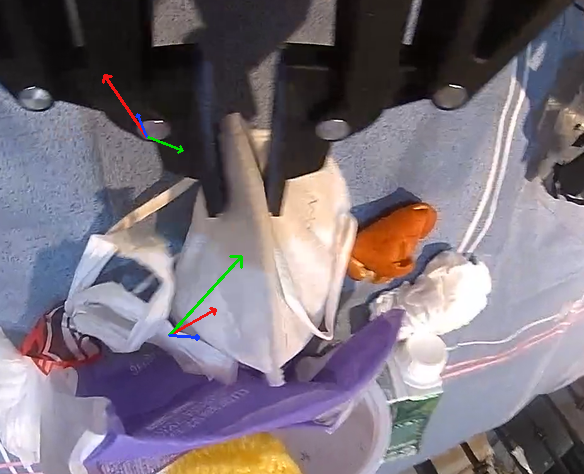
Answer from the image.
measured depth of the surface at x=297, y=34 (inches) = 5.3
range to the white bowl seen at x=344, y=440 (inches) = 7.6
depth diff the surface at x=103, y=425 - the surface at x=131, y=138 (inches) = -1.5
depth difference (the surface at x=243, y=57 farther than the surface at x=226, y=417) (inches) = 0.9
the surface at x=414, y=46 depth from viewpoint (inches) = 2.9
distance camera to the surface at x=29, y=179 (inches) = 4.7
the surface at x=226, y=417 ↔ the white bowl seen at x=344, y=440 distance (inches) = 4.4
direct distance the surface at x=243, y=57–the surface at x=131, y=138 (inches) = 2.0
